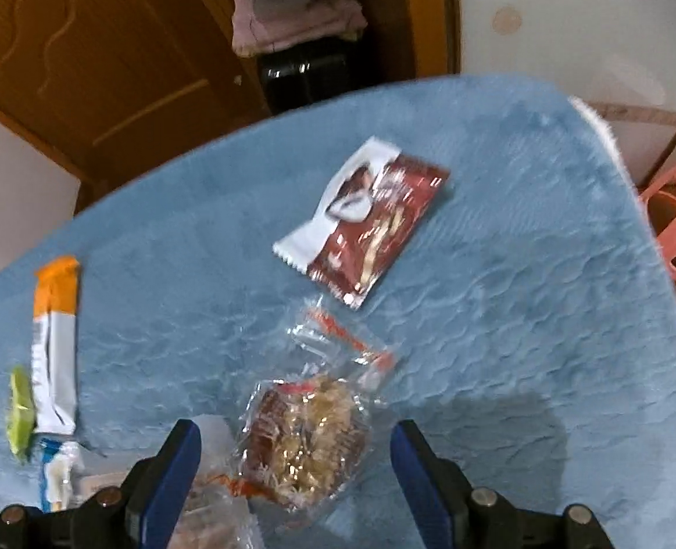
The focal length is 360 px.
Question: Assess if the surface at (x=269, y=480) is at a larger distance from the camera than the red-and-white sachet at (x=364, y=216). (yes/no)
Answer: no

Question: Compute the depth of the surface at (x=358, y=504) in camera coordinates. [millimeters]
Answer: Around 129 mm.

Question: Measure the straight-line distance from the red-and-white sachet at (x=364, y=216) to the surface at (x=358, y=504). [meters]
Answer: Somewhere around 0.130 m.

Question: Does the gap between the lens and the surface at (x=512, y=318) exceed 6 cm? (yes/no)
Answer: yes

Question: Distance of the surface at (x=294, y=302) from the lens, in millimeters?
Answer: That's 169 mm.

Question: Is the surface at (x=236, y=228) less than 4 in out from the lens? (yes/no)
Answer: no

